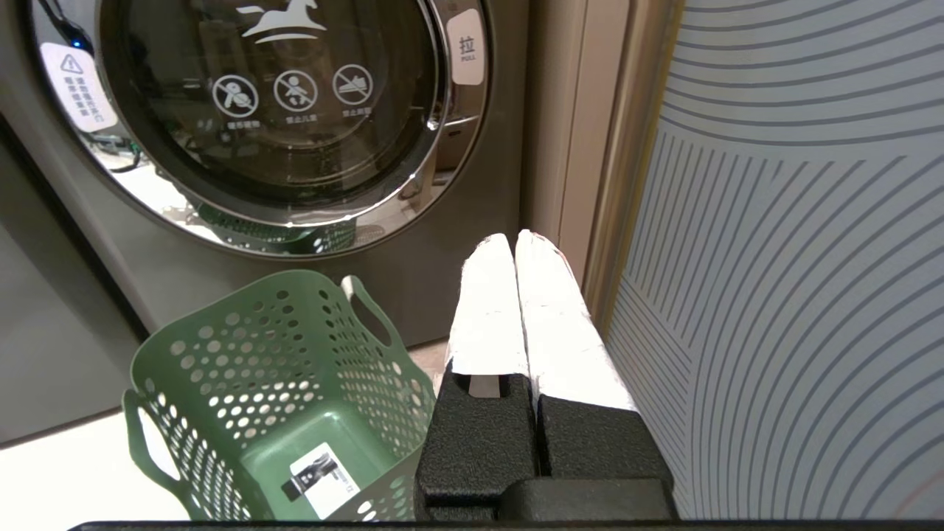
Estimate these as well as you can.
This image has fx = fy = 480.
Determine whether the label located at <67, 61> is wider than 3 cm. Yes.
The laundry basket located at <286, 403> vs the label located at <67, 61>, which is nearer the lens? label
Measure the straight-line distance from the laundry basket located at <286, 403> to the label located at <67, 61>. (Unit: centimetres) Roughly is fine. 56
